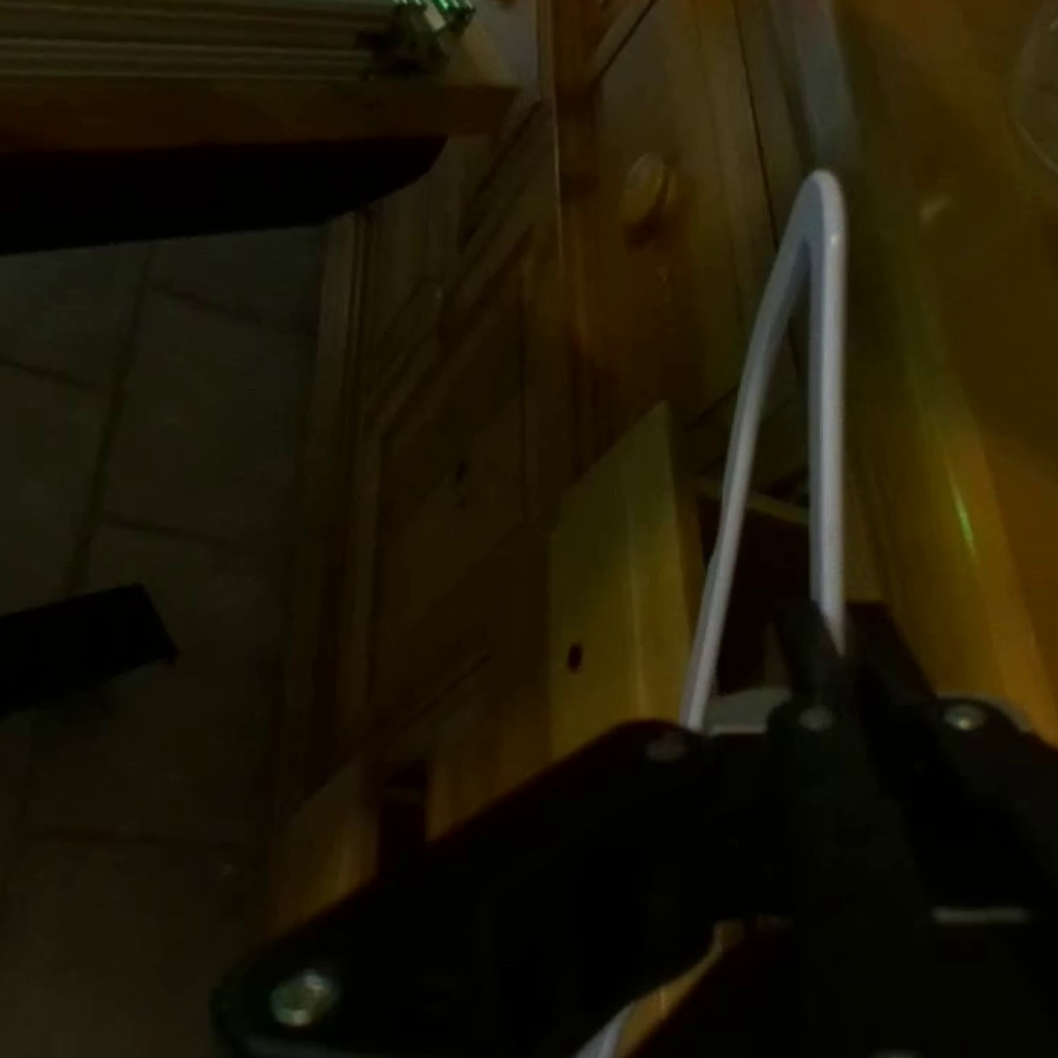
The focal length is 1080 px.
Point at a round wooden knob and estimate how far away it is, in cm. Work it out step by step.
Location: (648, 188)
Edge pixels: (643, 230), (652, 153)
Size in the image = √((652 - 643)² + (230 - 153)²) = 78 px
Actual size ≈ 4.6 cm
Depth = focal length · actual size / size in the image = 1080 · 4.6 / 78 = 63.7 cm
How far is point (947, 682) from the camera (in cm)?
30.8
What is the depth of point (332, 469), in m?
1.137
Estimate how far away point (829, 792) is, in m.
0.107
